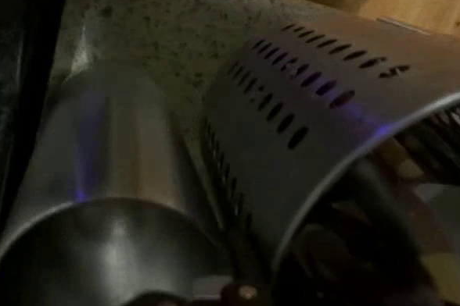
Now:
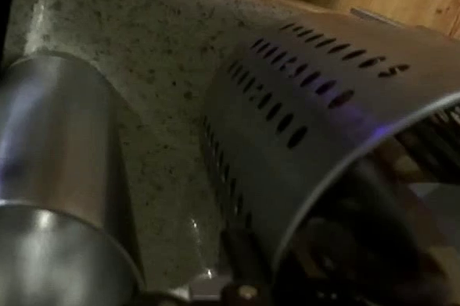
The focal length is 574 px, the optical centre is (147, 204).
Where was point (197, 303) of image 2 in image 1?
on the gripper
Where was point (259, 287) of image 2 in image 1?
on the gripper
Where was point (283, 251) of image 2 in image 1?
on the gripper
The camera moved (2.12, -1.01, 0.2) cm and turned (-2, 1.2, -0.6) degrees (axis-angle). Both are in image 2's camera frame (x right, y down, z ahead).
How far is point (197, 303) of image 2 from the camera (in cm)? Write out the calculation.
Match in image 1: it moves with the camera, so can't triangulate
Estimated depth ≈ 13.1 cm
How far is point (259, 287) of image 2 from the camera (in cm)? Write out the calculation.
Match in image 1: it moves with the camera, so can't triangulate
Estimated depth ≈ 13.2 cm
